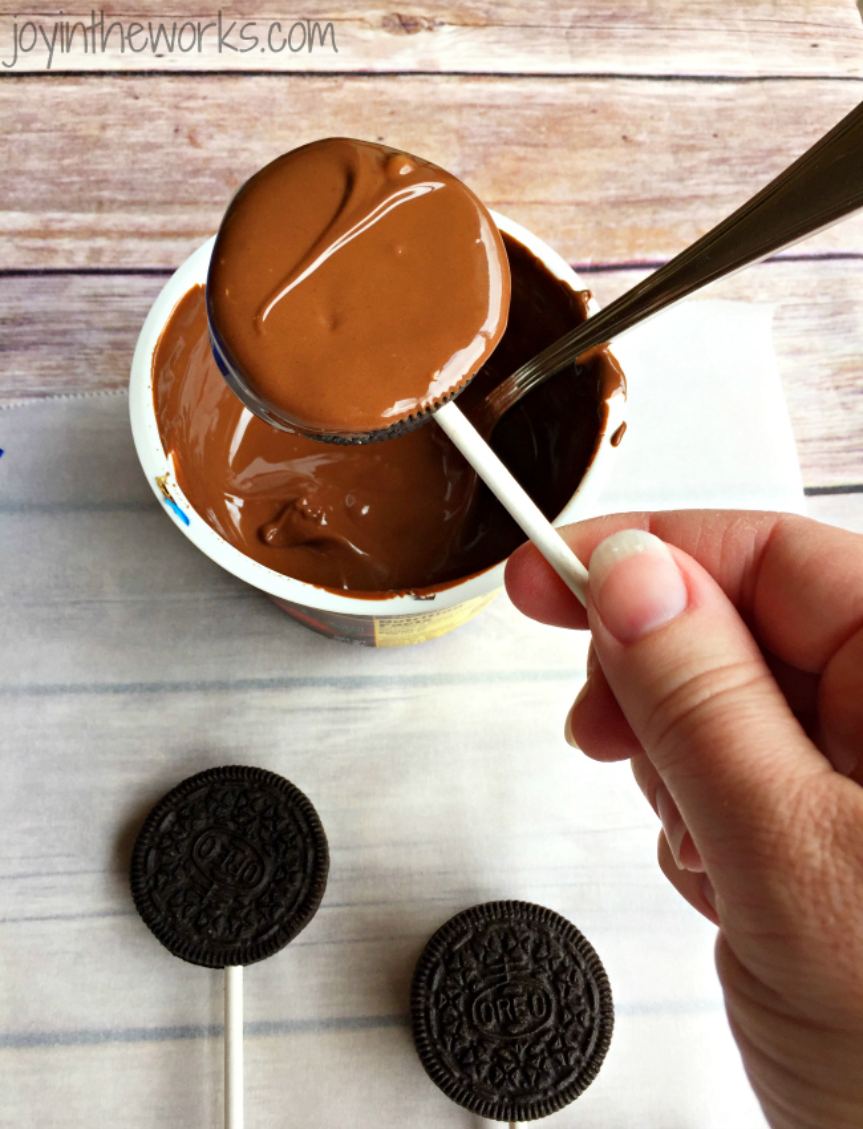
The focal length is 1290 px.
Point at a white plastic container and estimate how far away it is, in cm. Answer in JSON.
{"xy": [304, 595], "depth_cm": 23.0}
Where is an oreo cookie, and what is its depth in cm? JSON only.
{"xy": [511, 1011], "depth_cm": 24.7}
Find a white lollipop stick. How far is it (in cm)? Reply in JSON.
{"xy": [514, 498], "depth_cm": 22.0}
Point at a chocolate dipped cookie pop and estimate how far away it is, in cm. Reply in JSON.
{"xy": [353, 288], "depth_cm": 21.0}
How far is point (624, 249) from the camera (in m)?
0.306
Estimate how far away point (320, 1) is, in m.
0.317
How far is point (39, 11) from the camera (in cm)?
31.1
